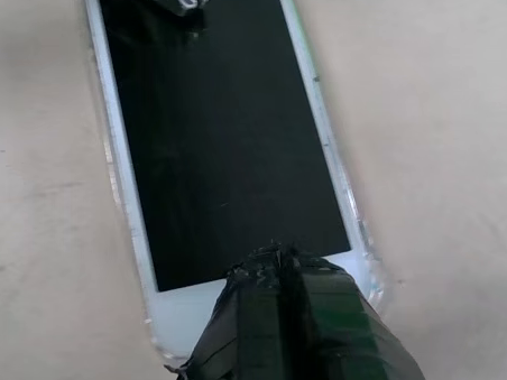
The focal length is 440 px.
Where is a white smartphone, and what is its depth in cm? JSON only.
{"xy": [228, 166], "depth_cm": 10.4}
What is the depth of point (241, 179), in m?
0.104
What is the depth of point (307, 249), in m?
0.102
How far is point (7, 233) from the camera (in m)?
0.102
